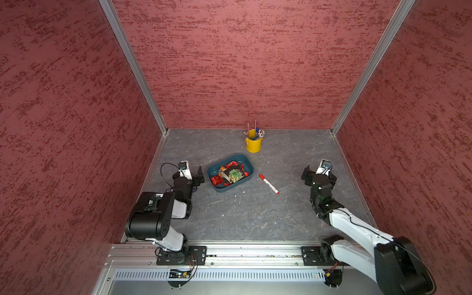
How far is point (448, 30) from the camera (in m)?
0.585
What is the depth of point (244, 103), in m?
1.103
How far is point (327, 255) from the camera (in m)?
0.668
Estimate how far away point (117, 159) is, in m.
0.806
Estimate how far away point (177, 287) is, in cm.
69.2
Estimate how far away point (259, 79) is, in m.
0.980
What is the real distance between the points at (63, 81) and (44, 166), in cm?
26.6
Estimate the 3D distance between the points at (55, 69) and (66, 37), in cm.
12.2
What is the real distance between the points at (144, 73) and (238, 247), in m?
1.001
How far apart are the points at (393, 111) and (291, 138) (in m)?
0.537
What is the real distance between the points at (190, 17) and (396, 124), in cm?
100.2
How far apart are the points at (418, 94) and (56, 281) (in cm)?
139.1
